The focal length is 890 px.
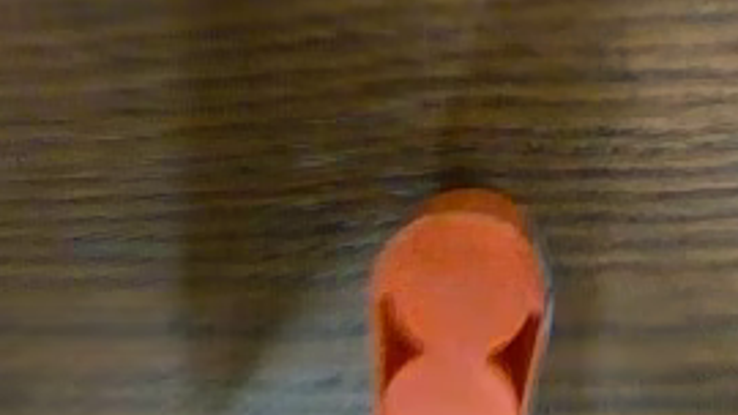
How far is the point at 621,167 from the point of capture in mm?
92

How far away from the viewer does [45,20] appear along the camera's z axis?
10.1 centimetres

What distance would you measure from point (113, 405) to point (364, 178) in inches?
1.73

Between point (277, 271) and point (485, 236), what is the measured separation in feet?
0.110

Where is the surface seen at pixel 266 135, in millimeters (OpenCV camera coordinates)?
(-10, -8, 100)

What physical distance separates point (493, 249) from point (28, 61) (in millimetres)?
56

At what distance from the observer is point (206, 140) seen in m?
0.102

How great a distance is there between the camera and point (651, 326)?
0.097 m

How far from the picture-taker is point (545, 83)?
9.2 centimetres

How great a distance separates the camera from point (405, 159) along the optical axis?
9.7cm

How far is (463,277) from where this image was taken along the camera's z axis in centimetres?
7.9

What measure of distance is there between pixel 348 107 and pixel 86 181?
0.031 m

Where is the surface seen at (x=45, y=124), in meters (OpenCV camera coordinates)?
(-0.035, -0.009, 0.105)

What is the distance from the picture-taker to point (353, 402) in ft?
0.352

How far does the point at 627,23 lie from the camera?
3.47 inches

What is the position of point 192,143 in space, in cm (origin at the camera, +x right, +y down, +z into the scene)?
(-1.9, -0.7, 10.2)
